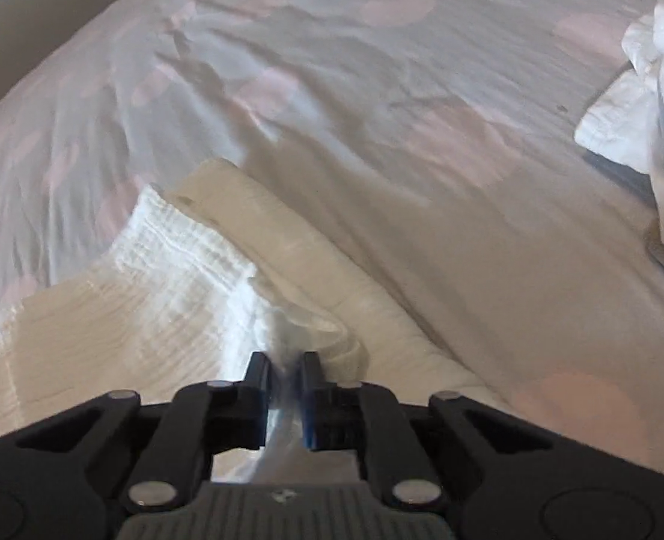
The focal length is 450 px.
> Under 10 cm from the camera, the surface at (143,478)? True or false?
true
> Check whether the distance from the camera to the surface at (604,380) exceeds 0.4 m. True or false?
false
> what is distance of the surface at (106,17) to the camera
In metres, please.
around 0.821 m
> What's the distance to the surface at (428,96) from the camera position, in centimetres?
around 28.7 cm
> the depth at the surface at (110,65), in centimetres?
around 57.3 cm
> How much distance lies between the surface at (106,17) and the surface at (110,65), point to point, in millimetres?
around 409 mm
